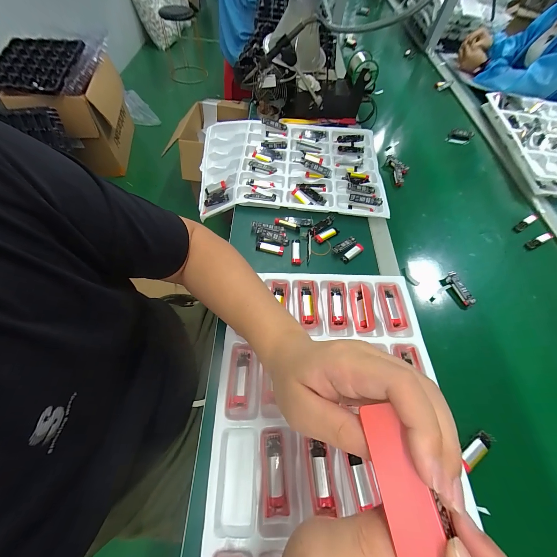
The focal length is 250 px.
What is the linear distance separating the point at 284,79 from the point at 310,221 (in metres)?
0.448

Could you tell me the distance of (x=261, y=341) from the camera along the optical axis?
0.232 meters

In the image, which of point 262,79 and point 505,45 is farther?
point 505,45

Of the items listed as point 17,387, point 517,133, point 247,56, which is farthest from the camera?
point 247,56

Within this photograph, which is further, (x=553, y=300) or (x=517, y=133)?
(x=517, y=133)

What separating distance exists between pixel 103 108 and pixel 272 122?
1796 millimetres

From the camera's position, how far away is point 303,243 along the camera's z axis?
0.498 meters

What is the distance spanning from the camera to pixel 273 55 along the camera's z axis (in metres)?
0.633

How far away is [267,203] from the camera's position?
538 mm

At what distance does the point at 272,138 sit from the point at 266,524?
763 millimetres

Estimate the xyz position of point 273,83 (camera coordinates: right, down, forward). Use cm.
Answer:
(-1.3, -51.9, 65.7)

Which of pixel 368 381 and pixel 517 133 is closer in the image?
pixel 368 381

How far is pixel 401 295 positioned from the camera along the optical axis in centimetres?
43.8

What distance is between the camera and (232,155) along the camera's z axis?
2.106ft

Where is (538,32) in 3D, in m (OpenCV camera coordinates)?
(1.167, -1.101, 1.105)

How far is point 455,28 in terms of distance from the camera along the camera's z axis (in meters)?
1.208

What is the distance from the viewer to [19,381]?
0.571 ft

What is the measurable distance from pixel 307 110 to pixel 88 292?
2.517ft

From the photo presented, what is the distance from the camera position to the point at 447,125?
1.034 m

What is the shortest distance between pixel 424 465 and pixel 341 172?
2.039ft

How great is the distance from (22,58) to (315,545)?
2.368 meters

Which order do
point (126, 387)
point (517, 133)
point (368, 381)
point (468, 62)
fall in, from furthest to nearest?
point (468, 62) → point (517, 133) → point (126, 387) → point (368, 381)

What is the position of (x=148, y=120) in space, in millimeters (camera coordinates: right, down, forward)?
(-1172, -1423, 2215)
